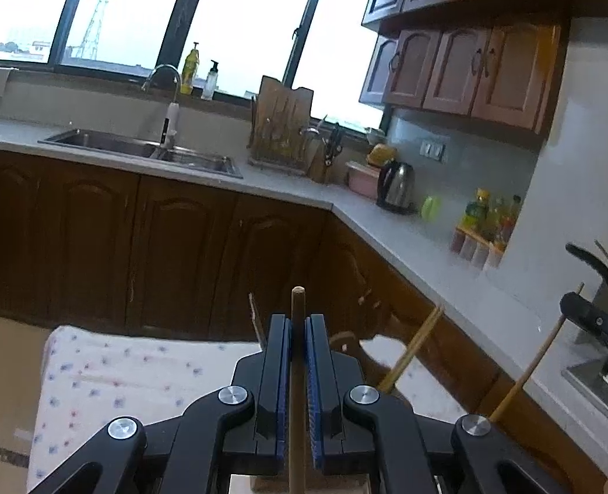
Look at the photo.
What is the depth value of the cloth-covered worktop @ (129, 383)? 41.4 centimeters
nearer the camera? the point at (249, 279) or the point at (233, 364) The point at (233, 364)
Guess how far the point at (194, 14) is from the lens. 152.6 centimeters
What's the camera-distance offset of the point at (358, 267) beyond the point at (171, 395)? 71.6 centimeters
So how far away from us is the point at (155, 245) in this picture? 123.9 centimeters
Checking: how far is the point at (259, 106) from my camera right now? 155.1 centimeters
